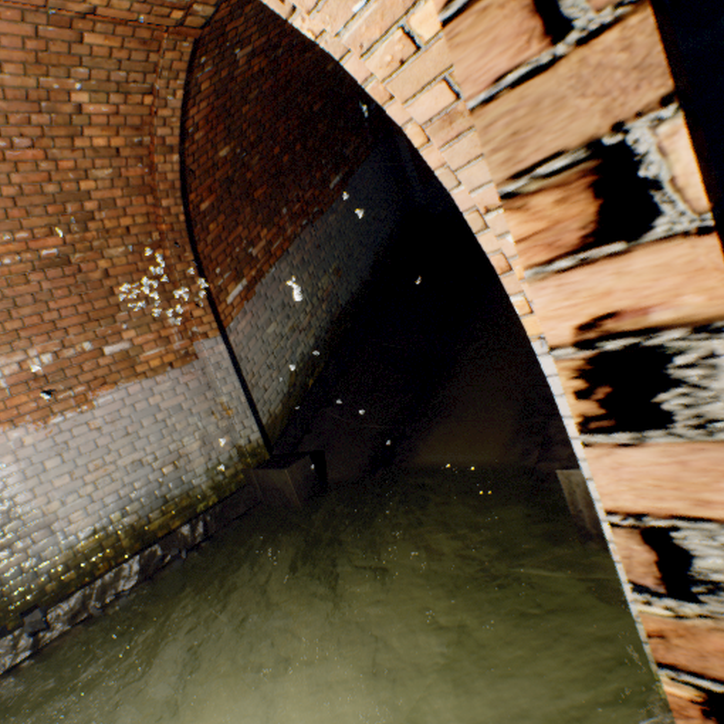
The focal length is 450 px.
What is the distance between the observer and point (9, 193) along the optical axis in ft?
11.9

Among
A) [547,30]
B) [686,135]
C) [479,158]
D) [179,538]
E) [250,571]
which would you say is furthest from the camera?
[179,538]

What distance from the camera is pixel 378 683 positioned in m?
2.74

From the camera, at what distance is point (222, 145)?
532 centimetres

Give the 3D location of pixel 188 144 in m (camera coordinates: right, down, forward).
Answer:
(-1.89, -2.34, 4.81)

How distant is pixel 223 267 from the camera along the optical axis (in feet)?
18.1

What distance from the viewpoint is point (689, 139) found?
0.44 meters

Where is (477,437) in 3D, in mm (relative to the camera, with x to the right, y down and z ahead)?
(1095, 735, 4457)

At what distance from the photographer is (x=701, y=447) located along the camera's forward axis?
0.51 m

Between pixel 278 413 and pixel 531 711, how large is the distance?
423cm

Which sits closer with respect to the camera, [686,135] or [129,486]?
[686,135]

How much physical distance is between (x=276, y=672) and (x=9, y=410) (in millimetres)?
3152

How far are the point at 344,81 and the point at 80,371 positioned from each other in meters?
6.14

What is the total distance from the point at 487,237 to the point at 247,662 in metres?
3.40

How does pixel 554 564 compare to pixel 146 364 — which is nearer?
pixel 554 564

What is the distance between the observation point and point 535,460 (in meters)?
3.85

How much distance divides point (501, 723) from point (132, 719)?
94.6 inches

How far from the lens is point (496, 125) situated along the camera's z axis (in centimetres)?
53

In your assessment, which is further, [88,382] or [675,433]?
[88,382]

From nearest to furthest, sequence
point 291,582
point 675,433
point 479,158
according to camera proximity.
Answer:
point 675,433 → point 479,158 → point 291,582

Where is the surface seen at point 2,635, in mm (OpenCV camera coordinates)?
(-2958, 2244, 3466)

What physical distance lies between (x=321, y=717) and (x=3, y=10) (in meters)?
4.90

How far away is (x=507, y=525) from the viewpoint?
11.7 ft
